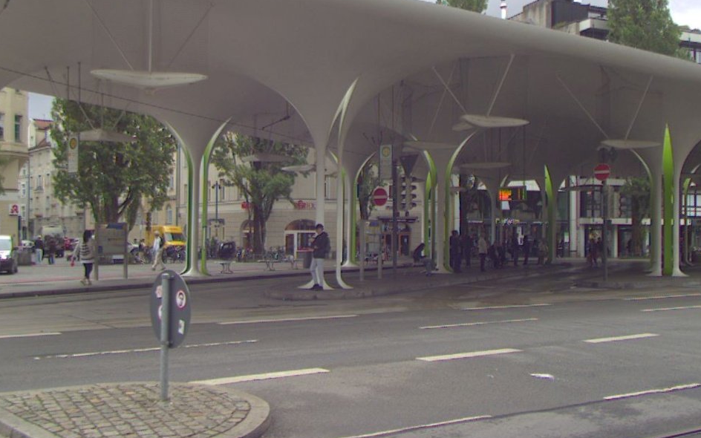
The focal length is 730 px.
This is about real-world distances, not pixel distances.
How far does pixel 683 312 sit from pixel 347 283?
8907mm

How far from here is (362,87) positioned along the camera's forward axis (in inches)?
823

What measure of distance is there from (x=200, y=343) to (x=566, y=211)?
66.4 m

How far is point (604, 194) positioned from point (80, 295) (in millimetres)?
18499

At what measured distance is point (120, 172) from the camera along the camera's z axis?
47.5 metres

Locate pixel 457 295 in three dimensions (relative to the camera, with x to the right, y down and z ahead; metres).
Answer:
(2.66, 1.84, 18.52)

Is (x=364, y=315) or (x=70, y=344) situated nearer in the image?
(x=70, y=344)

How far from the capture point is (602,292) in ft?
64.5

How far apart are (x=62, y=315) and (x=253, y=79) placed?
1447cm

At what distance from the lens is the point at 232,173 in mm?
52922

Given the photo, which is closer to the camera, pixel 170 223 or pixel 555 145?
pixel 555 145

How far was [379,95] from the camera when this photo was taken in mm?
28436

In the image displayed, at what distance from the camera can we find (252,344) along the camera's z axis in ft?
29.6

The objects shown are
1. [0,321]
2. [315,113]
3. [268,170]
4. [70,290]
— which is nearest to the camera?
[0,321]

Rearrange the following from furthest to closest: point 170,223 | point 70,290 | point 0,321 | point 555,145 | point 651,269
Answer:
point 170,223
point 555,145
point 651,269
point 70,290
point 0,321

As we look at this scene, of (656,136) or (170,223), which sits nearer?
(656,136)

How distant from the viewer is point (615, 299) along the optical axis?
663 inches

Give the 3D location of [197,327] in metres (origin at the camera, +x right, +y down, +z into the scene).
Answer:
(-2.35, 1.60, 11.03)

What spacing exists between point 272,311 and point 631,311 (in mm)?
6666

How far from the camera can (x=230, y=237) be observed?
208 feet

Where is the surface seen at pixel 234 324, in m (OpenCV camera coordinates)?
(-1.87, 1.63, 11.60)

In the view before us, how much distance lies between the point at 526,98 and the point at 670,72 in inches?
313

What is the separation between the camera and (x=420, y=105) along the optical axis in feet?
97.0
